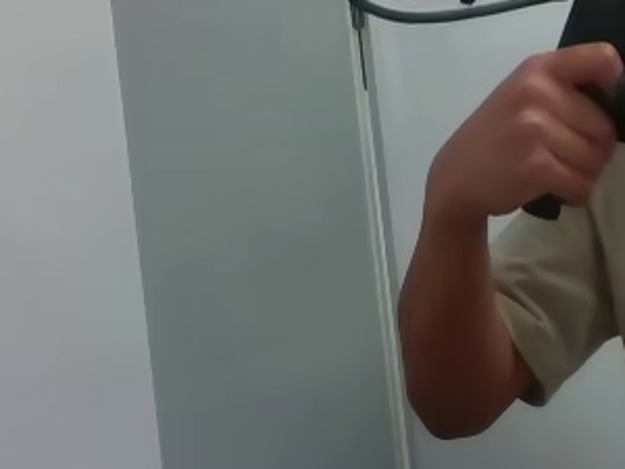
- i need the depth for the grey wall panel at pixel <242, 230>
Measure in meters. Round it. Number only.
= 1.3
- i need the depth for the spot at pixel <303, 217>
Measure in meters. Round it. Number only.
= 1.3
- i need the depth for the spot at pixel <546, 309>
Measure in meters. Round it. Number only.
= 0.9
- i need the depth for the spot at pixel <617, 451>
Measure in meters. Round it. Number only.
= 1.3
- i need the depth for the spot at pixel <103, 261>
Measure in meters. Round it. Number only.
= 0.8
